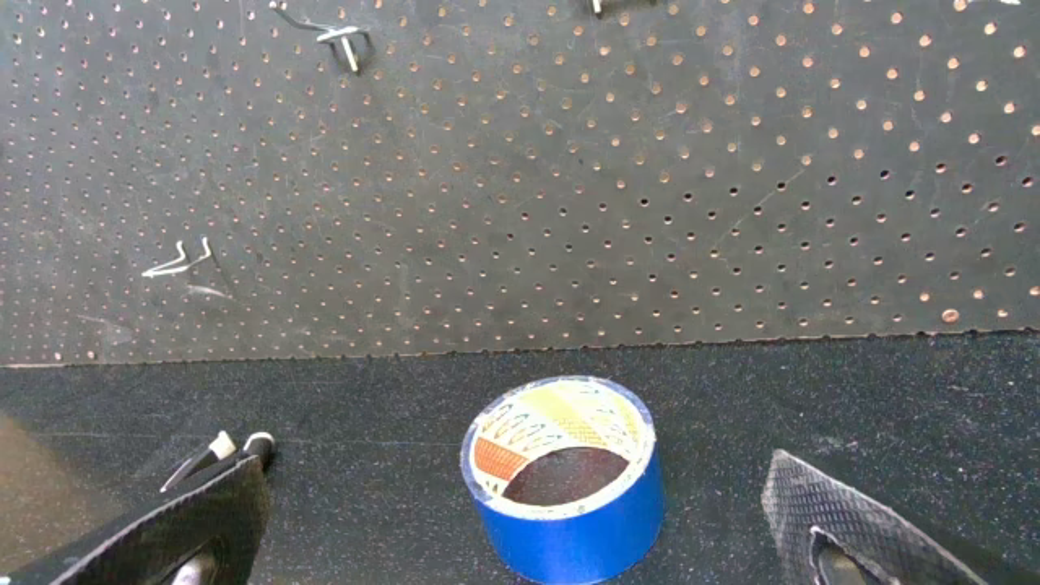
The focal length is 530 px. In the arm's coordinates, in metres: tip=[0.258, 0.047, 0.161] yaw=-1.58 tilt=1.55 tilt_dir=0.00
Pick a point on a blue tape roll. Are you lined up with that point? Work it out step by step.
Blue tape roll: pixel (572, 543)
Going straight down, the gripper lands: below the picture
Offset right in the picture ≈ -0.005 m
Offset up in the picture ≈ 0.068 m
Picture right, in the arm's axes = (cos(yaw), sin(yaw)) = (cos(-1.58), sin(-1.58)) = (-0.009, -1.000)
Picture up, in the arm's axes = (-sin(yaw), cos(yaw)) = (1.000, -0.009)
Move = offset right × picture right + offset up × picture up = -0.005 × (-0.009, -1.000) + 0.068 × (1.000, -0.009) = (0.068, 0.004) m
Goal = tip + move = (0.258, 0.047) + (0.068, 0.004) = (0.326, 0.051) m
Distance to move = √(0.068² + 0.004²) = 0.068 m
Lined up (within 0.02 m)? 0.068 ≥ 0.02, so no
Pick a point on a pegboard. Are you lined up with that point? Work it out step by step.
Pegboard: pixel (680, 171)
Going straight down, the gripper lands: below the picture
Offset right in the picture ≈ 0.085 m
Offset up in the picture ≈ 0.241 m
Picture right, in the arm's axes = (cos(yaw), sin(yaw)) = (cos(-1.58), sin(-1.58)) = (-0.009, -1.000)
Picture up, in the arm's axes = (-sin(yaw), cos(yaw)) = (1.000, -0.009)
Move = offset right × picture right + offset up × picture up = 0.085 × (-0.009, -1.000) + 0.241 × (1.000, -0.009) = (0.240, -0.087) m
Goal = tip + move = (0.258, 0.047) + (0.240, -0.087) = (0.498, -0.040) m
Distance to move = √(0.240² + (-0.087)²) = 0.255 m
Lined up (within 0.02 m)? 0.255 ≥ 0.02, so no
